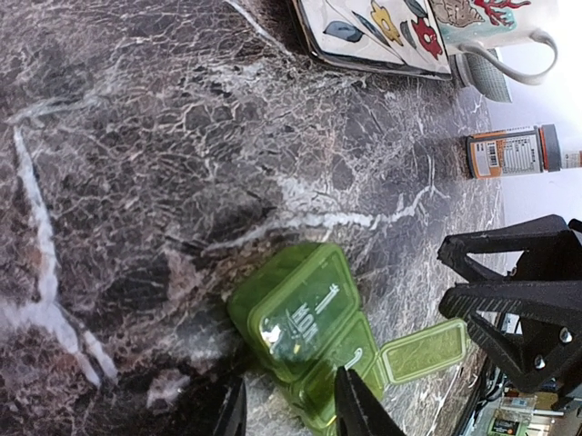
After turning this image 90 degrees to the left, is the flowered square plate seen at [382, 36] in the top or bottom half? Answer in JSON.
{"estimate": "top"}
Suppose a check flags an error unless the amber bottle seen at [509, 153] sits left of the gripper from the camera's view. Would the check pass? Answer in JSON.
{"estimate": "no"}
